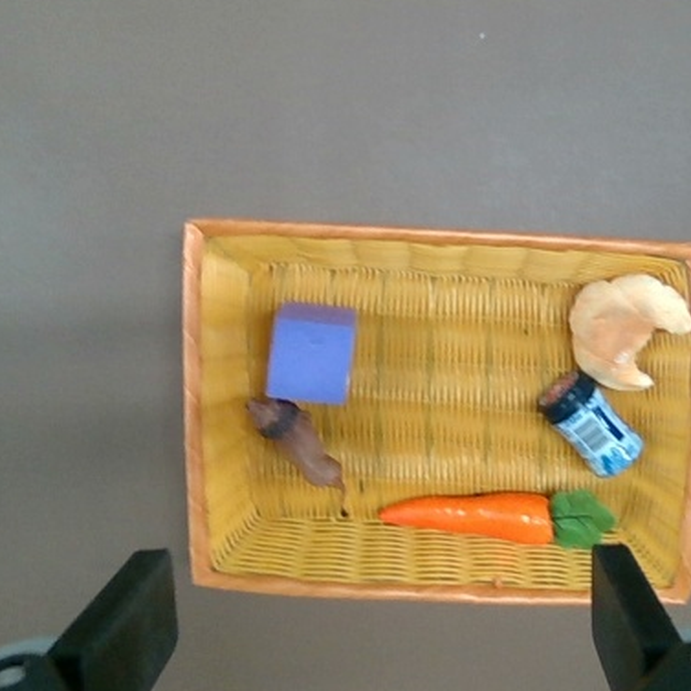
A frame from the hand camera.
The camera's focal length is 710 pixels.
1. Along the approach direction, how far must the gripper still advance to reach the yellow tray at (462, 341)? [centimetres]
Approximately 43.0 centimetres.
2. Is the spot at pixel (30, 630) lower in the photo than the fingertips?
Yes.
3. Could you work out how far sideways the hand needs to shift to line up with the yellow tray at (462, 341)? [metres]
0.040 metres to the right.
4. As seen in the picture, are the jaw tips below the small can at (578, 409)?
Yes.
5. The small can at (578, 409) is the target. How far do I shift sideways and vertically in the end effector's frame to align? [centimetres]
12.8 centimetres to the right, then 7.3 centimetres down.
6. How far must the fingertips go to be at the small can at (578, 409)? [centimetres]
Approximately 41.4 centimetres.
